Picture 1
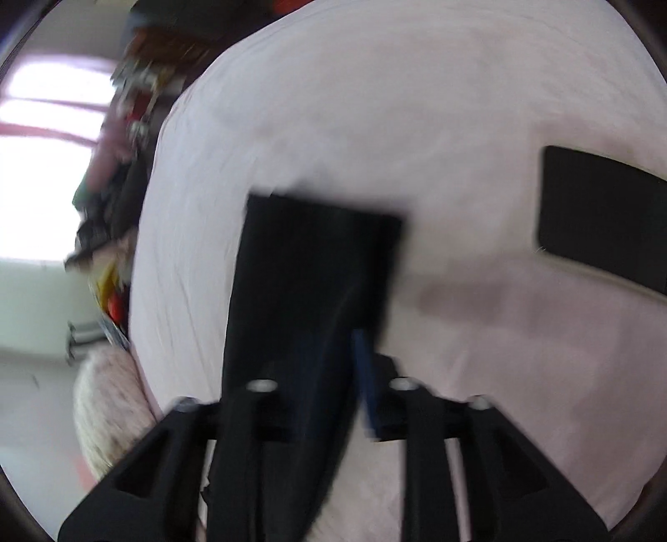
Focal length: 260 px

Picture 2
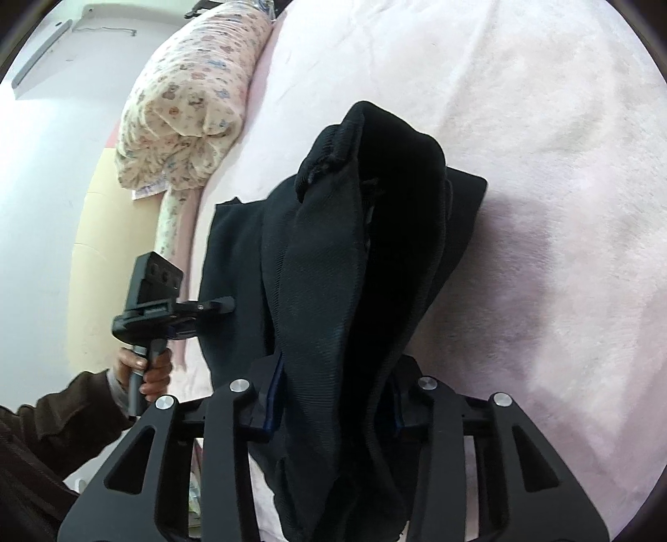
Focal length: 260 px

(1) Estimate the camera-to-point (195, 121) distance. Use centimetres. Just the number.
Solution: 42.0
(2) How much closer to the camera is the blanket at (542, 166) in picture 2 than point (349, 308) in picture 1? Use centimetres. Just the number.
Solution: 12.0
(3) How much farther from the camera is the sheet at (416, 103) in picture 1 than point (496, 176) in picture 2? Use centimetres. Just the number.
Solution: 8.9
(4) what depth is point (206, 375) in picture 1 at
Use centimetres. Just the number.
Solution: 39.3
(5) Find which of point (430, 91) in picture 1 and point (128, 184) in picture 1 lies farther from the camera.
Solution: point (128, 184) in picture 1
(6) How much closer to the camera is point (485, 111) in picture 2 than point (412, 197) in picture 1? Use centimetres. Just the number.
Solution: 8.6
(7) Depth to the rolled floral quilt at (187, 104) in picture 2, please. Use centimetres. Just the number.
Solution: 38.4
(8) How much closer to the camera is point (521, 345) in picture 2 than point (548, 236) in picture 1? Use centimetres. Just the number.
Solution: 3.9
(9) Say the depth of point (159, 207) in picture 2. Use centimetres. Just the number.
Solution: 97.1
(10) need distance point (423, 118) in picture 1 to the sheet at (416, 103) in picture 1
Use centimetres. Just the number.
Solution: 2.2
